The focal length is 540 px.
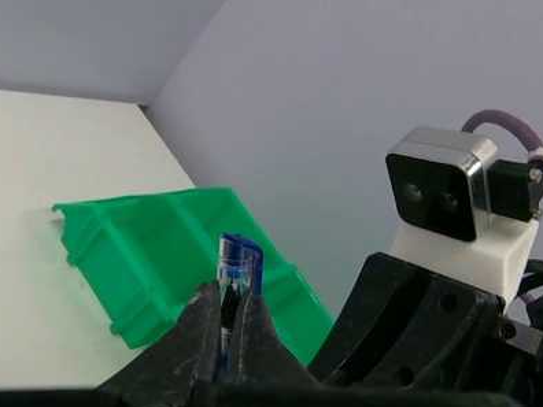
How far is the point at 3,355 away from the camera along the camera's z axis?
0.442 metres

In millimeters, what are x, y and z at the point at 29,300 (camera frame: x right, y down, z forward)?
(-230, 92, 497)

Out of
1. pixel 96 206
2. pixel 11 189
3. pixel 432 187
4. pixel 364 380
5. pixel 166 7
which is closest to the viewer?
pixel 364 380

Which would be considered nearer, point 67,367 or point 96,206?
point 67,367

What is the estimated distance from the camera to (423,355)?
199 mm

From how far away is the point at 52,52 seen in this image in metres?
0.702

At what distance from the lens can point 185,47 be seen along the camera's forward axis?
0.864 metres

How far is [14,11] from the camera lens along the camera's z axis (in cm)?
61.8

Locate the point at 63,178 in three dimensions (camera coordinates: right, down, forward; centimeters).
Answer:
(-25.1, -3.0, 64.6)

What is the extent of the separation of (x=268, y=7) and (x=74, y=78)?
295 millimetres

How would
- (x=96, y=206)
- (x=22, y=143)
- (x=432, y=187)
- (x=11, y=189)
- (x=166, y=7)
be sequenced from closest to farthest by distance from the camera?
(x=432, y=187), (x=96, y=206), (x=11, y=189), (x=22, y=143), (x=166, y=7)

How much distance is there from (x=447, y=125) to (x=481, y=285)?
0.501m

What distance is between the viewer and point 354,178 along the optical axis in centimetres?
75.4

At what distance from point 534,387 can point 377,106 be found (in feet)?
1.706

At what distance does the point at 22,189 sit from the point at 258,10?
0.431 m

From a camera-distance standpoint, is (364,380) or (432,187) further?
(432,187)

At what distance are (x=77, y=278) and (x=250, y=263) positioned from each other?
0.461 m

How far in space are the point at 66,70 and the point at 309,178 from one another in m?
0.370

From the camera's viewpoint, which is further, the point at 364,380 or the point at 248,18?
the point at 248,18

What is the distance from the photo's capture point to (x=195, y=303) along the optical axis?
129mm

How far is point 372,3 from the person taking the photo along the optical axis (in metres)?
0.723

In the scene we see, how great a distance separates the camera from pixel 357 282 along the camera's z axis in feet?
0.767

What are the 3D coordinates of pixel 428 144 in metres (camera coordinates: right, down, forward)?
(0.067, -0.025, 0.234)
